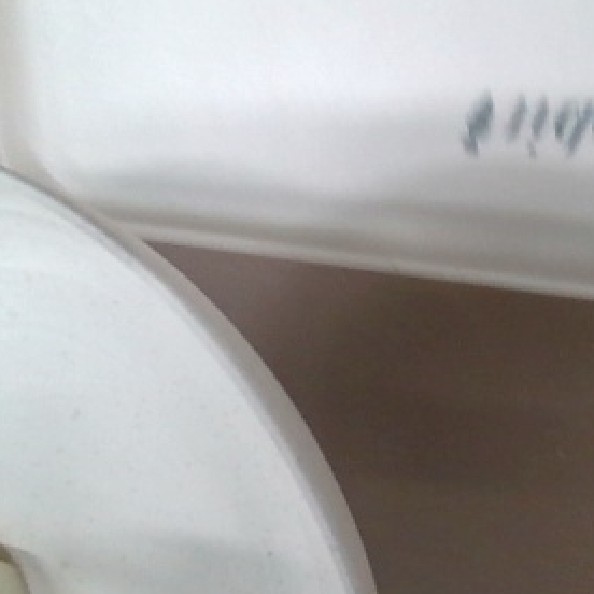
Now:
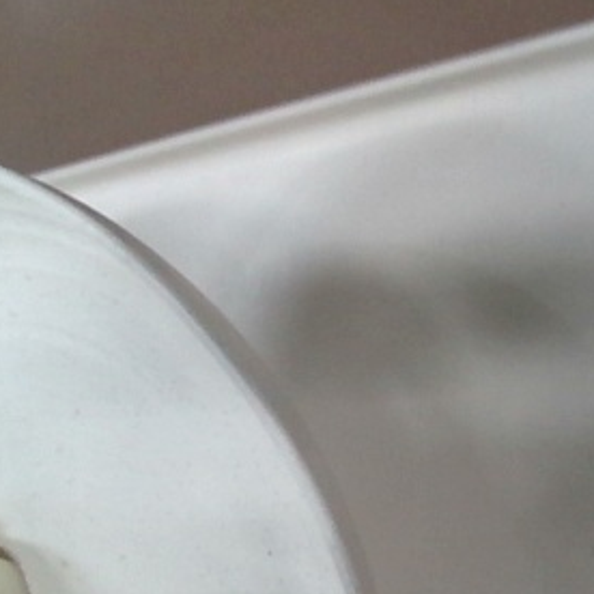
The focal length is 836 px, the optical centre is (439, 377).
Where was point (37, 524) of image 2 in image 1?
moved
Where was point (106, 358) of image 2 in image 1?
moved
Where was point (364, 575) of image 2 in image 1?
moved
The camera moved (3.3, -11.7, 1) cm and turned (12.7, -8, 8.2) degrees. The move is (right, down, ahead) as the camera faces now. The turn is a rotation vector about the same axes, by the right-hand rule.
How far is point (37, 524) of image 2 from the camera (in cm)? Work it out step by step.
Match in image 1: it moved, so can't triangulate
Depth ≈ 18.5 cm
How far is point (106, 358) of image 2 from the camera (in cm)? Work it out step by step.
Match in image 1: it moved, so can't triangulate
Depth ≈ 16.2 cm
